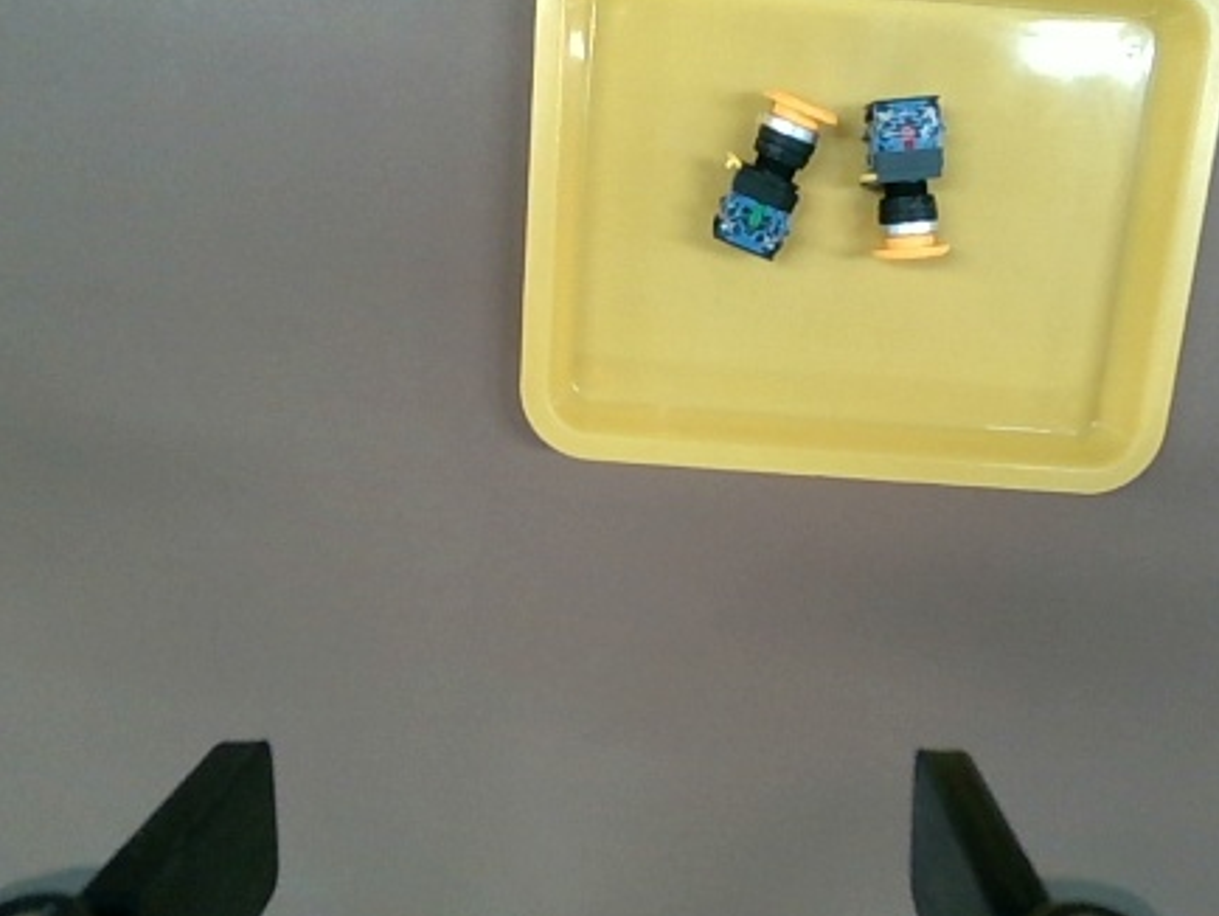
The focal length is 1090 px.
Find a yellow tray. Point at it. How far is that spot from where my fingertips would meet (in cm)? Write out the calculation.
Where the fingertips would meet: at (604, 774), depth ~ 16.4 cm
Yellow tray: at (1009, 361), depth ~ 57.8 cm
Forward = object depth - fingertip depth = 57.8 - 16.4 = 41.4 cm
Right of the fingertips ~ 18.9 cm
Down from the fingertips ~ -6.9 cm
Straight-line distance = sqrt(forward**2 + right**2 + down**2) = sqrt(41.4**2 + 18.9**2 + (-6.9)**2) = 46.0 cm
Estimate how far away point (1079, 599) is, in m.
0.605
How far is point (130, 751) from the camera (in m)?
0.628
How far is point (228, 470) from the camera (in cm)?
59.1
